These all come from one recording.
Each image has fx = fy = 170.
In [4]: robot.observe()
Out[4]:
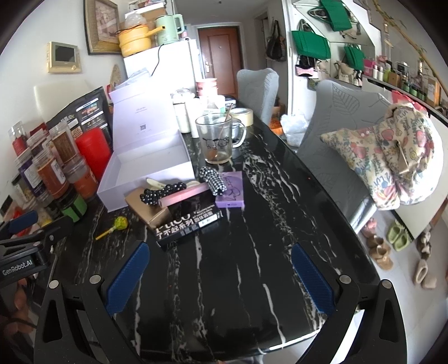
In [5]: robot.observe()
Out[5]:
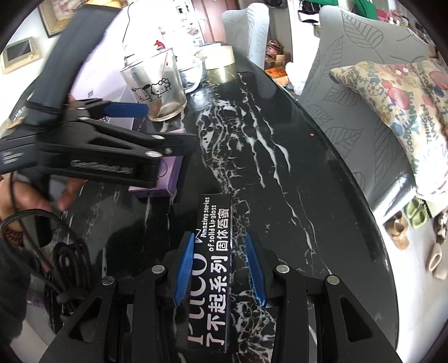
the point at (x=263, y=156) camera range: 172 millimeters
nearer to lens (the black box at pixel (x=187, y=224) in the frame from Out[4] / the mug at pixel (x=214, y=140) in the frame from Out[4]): the black box
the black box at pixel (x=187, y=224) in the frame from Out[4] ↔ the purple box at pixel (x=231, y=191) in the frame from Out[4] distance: 105 millimeters
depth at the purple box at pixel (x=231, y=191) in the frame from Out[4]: 323 millimeters
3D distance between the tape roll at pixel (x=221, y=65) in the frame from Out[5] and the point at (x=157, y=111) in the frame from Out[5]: 258 millimeters
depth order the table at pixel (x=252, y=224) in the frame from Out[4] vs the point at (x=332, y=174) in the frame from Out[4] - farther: the point at (x=332, y=174) in the frame from Out[4]
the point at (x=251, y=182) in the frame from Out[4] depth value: 361 millimeters
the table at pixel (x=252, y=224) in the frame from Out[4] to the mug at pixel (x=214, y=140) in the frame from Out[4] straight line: 203 millimeters
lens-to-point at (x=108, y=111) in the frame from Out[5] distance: 139 millimeters
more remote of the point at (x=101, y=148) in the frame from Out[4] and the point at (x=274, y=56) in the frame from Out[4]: the point at (x=274, y=56) in the frame from Out[4]
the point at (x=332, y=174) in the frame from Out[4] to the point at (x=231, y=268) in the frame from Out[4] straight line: 431 millimeters
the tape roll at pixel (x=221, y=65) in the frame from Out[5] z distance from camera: 363 millimeters
